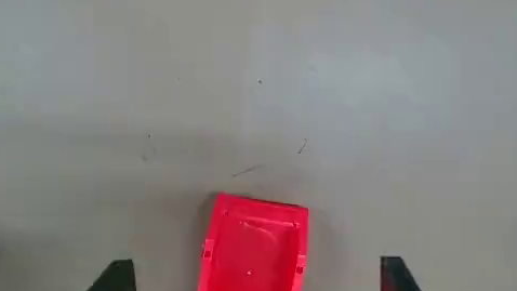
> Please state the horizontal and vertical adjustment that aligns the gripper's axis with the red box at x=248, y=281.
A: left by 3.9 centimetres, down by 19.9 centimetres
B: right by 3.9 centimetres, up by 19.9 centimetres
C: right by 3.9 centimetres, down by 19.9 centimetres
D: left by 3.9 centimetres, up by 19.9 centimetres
A
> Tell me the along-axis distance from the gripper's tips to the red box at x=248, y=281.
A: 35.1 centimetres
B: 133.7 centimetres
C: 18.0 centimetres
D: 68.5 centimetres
A
